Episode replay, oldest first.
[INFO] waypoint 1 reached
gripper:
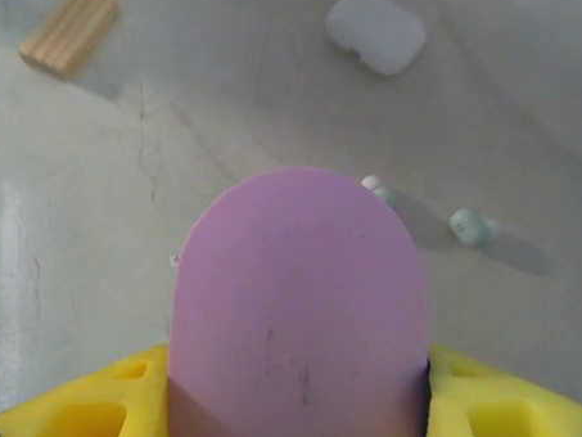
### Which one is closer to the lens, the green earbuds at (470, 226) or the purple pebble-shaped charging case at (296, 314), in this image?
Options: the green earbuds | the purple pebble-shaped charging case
the purple pebble-shaped charging case

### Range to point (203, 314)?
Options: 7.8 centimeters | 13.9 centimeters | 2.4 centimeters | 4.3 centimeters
7.8 centimeters

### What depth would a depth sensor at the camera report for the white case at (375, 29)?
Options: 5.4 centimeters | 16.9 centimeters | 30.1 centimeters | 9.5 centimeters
30.1 centimeters

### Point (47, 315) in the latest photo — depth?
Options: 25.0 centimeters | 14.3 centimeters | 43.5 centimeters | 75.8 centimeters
25.0 centimeters

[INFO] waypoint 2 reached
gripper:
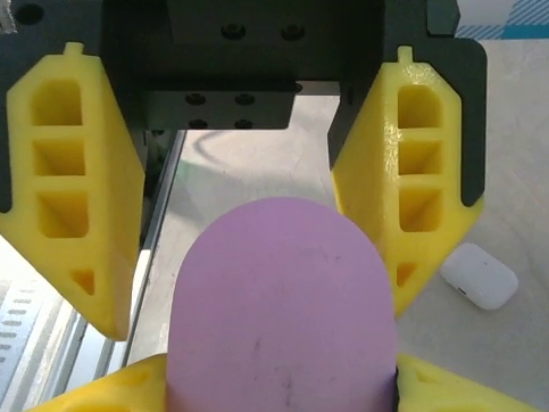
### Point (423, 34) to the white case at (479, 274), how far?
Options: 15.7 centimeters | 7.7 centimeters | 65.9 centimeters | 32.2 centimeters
32.2 centimeters

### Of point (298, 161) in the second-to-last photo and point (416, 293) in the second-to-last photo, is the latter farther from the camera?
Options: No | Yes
No

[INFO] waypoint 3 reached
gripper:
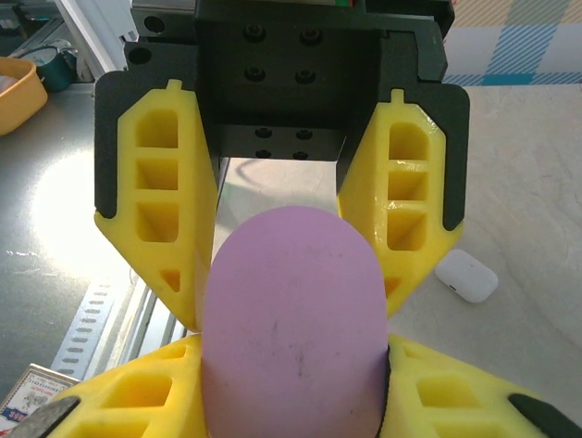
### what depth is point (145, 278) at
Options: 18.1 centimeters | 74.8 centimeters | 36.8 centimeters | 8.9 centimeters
8.9 centimeters

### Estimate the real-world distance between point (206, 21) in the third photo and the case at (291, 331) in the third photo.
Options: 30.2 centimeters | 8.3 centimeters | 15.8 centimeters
8.3 centimeters

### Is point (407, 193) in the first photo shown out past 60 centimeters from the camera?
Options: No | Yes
No

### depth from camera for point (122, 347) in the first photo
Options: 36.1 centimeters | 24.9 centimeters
24.9 centimeters

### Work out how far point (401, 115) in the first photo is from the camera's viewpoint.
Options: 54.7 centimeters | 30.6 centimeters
30.6 centimeters

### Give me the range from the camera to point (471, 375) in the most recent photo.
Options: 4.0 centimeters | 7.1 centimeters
7.1 centimeters

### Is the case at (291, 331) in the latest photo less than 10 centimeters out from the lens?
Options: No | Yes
Yes

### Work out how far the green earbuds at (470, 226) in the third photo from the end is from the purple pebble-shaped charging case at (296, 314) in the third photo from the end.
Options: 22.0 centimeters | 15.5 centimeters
22.0 centimeters

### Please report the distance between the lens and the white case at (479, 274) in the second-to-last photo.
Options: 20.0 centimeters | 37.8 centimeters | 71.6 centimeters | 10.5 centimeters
37.8 centimeters

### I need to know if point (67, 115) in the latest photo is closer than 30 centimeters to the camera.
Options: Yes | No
No

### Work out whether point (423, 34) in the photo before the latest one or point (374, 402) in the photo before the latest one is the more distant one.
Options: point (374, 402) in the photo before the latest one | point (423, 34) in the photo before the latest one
point (423, 34) in the photo before the latest one

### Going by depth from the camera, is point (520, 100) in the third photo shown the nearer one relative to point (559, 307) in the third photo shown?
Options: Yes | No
No

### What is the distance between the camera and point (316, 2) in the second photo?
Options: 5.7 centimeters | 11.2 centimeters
11.2 centimeters

